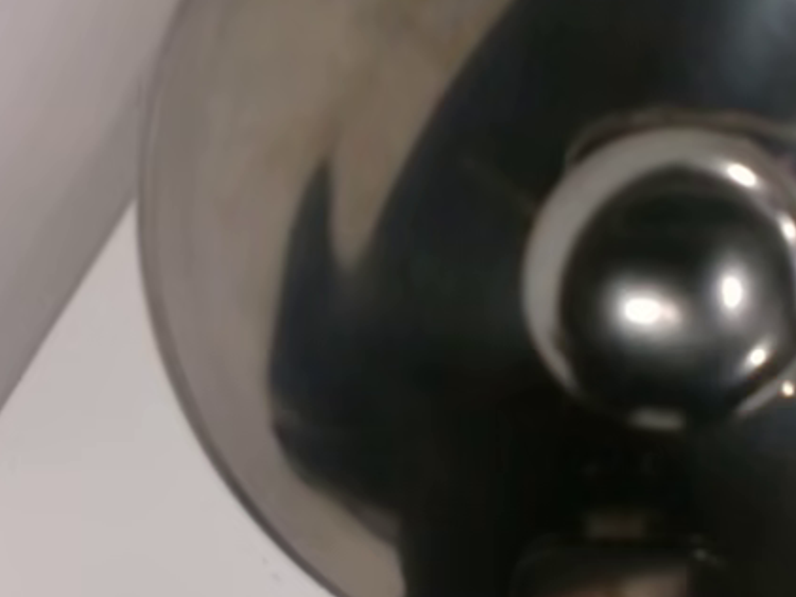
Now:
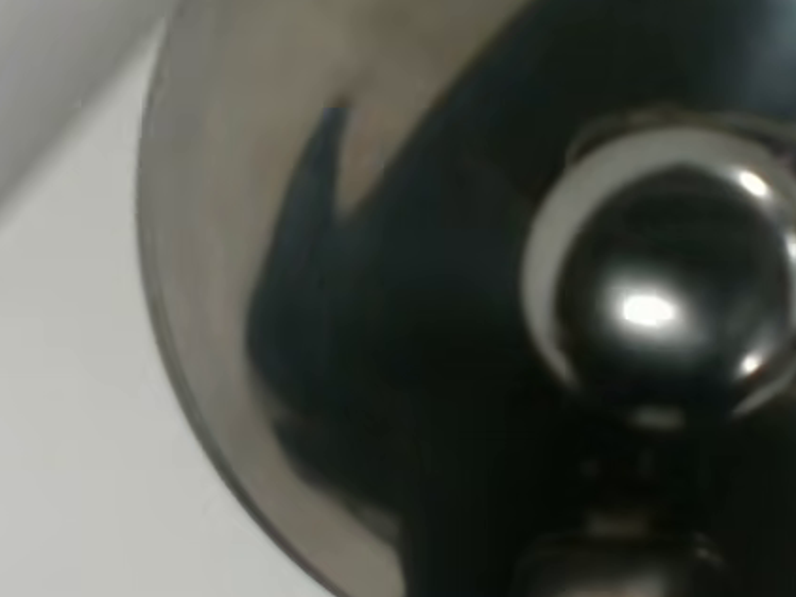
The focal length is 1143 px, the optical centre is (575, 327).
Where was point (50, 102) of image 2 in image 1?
out of view
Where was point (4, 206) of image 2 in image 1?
out of view
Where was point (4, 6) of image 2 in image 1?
out of view
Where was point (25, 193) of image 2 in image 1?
out of view
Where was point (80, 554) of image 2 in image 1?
out of view
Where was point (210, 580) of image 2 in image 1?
out of view
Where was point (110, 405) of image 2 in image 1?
out of view
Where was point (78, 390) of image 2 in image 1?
out of view
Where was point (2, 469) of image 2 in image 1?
out of view
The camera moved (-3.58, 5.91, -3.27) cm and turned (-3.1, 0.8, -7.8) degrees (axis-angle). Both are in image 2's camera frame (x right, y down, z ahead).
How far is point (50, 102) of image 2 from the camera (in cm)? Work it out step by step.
Same point in image 1: out of view, so can't triangulate
Depth ≈ 43.1 cm
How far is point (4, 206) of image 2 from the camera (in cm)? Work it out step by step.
Same point in image 1: out of view, so can't triangulate
Depth ≈ 44.0 cm
